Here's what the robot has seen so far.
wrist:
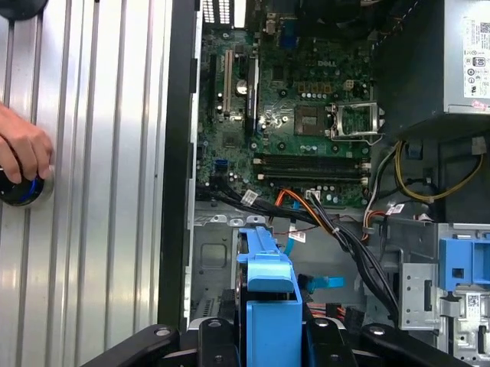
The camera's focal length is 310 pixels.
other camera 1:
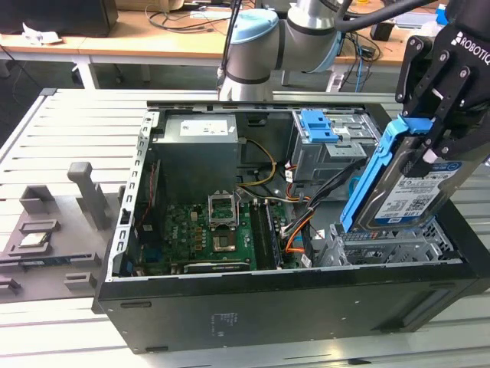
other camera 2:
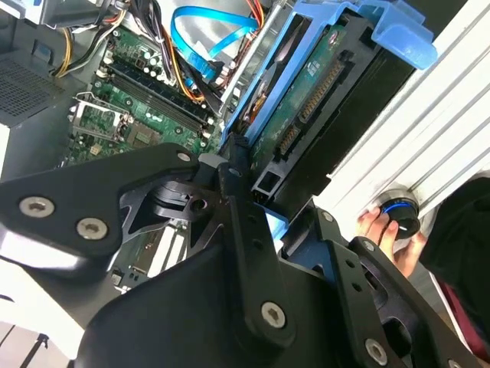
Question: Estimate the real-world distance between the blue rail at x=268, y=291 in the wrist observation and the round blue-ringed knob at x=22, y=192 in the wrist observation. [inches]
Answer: approx 15.9 inches

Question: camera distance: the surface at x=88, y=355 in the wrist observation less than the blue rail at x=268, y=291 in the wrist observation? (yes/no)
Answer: No

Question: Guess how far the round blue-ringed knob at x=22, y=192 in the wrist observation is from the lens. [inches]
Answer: Somewhere near 15.3 inches.

